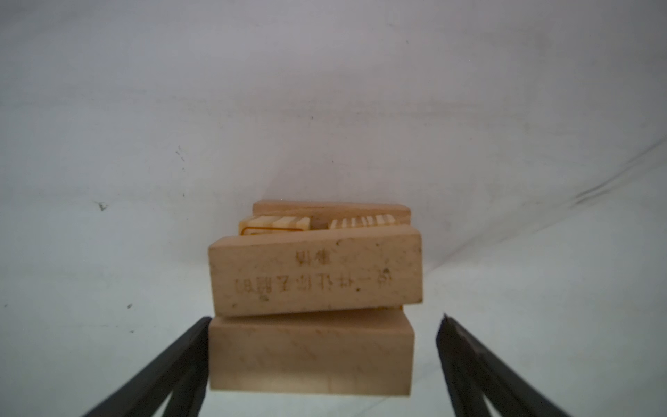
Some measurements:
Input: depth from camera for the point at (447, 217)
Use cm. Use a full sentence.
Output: The range from the camera to the point at (447, 217) is 12.5 cm.
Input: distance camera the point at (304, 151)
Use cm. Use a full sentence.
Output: Along the camera's viewing axis, the point at (304, 151) is 12.1 cm out.
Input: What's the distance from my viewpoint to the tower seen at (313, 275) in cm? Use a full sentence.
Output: From the lens, the tower seen at (313, 275) is about 8.3 cm away.
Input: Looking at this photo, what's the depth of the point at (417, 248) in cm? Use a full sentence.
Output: The depth of the point at (417, 248) is 8.2 cm.
